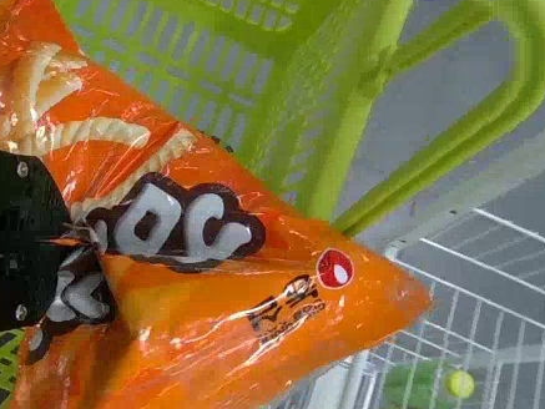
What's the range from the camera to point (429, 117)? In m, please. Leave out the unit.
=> 1.44
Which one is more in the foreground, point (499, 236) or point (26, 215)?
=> point (26, 215)
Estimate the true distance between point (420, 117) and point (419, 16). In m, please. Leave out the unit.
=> 0.35
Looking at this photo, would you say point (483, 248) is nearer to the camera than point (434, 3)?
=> yes
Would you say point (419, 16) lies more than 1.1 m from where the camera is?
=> yes
